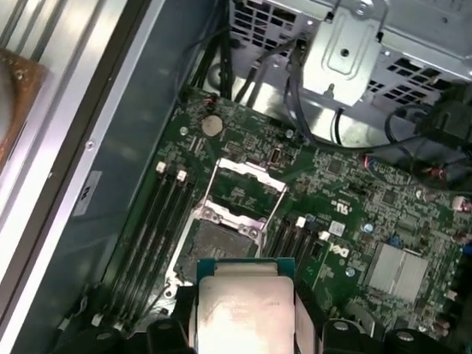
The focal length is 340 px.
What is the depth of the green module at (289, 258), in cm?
31.6
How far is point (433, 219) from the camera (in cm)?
31.8
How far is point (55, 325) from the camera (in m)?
0.255
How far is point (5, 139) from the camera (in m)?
0.338
